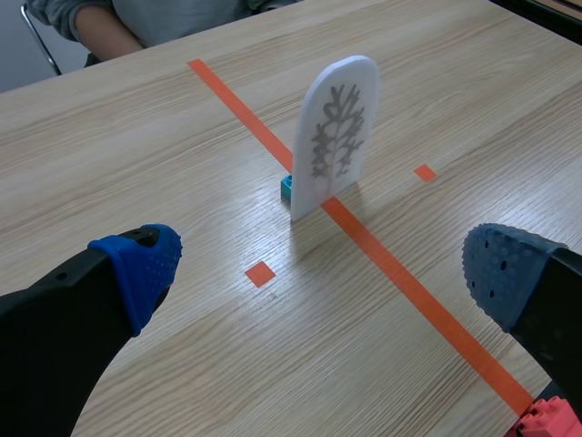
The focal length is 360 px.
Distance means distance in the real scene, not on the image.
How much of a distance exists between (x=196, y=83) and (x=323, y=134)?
10.25 inches

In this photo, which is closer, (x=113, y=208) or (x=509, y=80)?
(x=113, y=208)

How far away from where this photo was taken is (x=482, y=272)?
10.1 cm

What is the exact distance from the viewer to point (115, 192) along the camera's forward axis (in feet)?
1.20

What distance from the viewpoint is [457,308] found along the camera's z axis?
0.31 metres

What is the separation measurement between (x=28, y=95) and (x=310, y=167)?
0.39 m

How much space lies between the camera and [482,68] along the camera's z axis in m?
0.50

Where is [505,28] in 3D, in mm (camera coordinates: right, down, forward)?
(335, -312, 561)

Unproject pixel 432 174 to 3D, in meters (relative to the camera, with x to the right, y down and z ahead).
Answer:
(0.153, -0.056, 0.394)

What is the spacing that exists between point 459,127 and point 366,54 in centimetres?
17.7

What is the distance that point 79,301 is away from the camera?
7.5 cm

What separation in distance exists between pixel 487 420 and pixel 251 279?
21.4 cm

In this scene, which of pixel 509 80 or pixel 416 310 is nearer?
pixel 416 310

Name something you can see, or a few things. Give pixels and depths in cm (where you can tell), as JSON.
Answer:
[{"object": "small teal block", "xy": [286, 188]}, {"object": "panel", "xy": [335, 136], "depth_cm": 30.0}]

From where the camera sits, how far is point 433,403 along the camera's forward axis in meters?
0.27

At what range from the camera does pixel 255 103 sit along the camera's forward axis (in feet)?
1.47

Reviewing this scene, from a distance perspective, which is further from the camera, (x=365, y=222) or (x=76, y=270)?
(x=365, y=222)

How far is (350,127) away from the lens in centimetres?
30.7
